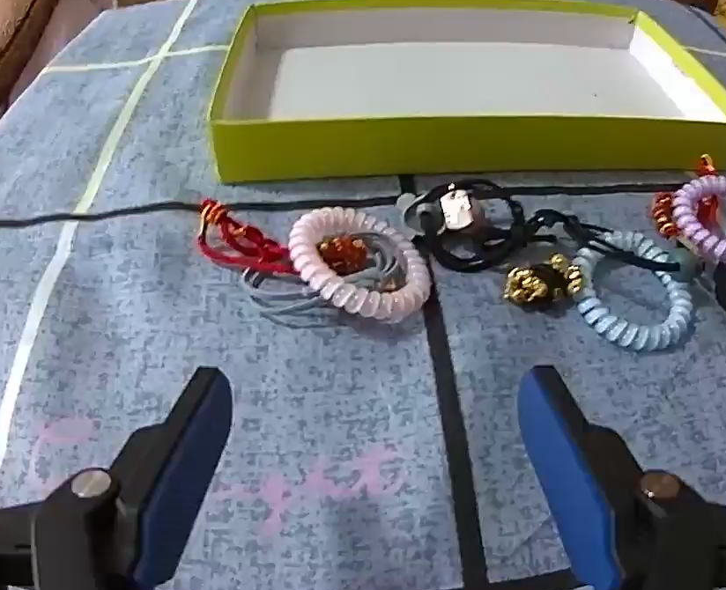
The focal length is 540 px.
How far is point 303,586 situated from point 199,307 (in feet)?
0.356

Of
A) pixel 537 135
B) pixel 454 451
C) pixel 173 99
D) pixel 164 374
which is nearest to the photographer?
pixel 454 451

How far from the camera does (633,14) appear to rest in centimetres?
31.6

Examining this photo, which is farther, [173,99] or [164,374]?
[173,99]

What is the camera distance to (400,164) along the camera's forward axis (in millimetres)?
239

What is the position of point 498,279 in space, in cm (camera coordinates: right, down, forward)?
(5.2, -0.5, 20.5)

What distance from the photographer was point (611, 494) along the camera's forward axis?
76 millimetres

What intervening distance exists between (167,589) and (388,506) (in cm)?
6.9

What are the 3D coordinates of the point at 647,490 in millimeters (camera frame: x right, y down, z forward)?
(45, 33, 75)

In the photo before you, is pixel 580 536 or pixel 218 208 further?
pixel 218 208

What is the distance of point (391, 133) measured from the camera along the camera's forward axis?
0.738ft

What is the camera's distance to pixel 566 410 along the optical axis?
0.098 m

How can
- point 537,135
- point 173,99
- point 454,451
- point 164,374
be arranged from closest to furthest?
point 454,451, point 164,374, point 537,135, point 173,99

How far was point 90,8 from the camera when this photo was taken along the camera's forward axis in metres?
0.708

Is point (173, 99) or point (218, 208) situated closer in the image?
point (218, 208)

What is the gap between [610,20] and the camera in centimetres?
32.1

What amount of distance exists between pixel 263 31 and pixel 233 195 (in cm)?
15.4

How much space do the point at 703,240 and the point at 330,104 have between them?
0.202m

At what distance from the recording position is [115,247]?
0.710 ft

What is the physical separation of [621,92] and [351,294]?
23.7 centimetres

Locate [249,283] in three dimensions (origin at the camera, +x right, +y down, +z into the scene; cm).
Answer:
(-4.3, -0.4, 20.4)

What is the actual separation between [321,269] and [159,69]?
0.232 metres

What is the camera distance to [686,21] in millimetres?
381
